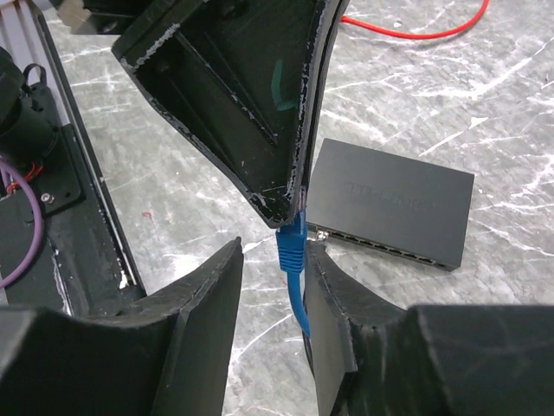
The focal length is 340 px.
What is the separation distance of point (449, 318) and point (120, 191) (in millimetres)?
420

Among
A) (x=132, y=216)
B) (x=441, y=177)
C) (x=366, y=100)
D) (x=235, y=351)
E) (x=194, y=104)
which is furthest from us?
(x=366, y=100)

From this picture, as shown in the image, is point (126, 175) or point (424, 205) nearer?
point (424, 205)

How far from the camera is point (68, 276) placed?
14.13 inches

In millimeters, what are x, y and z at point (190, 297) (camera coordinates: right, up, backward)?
(-23, -23, -84)

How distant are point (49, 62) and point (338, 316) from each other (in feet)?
1.919

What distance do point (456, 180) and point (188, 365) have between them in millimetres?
340

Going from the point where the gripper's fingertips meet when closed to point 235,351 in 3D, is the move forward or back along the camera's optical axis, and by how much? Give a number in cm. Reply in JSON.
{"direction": "forward", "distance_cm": 17.3}

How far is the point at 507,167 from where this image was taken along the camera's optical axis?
372 mm

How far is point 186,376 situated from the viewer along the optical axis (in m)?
0.071

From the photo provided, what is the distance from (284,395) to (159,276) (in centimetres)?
17.0

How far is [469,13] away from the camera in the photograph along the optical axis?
0.461m

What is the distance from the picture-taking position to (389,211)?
0.337 m

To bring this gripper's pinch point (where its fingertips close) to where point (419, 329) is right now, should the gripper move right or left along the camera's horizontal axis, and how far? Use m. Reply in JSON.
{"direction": "right", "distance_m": 0.018}

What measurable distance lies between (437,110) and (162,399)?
0.427m

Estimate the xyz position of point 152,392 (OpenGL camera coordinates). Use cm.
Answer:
(-2.4, -3.3, -6.1)

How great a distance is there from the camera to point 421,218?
13.06 inches

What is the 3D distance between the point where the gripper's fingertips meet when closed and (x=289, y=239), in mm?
12

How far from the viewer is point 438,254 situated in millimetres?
318

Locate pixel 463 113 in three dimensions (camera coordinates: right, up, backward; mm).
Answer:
(214, 111, -402)

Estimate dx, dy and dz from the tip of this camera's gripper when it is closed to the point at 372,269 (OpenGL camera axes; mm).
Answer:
(95, -45, -192)

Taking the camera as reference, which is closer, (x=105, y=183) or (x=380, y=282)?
(x=380, y=282)

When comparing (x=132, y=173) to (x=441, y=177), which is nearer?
(x=441, y=177)

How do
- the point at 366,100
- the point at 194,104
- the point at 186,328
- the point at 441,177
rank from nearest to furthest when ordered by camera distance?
the point at 186,328 → the point at 194,104 → the point at 441,177 → the point at 366,100

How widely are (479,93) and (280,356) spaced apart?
38.1cm

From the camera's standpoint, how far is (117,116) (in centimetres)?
43.9

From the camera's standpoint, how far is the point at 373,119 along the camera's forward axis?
408 mm
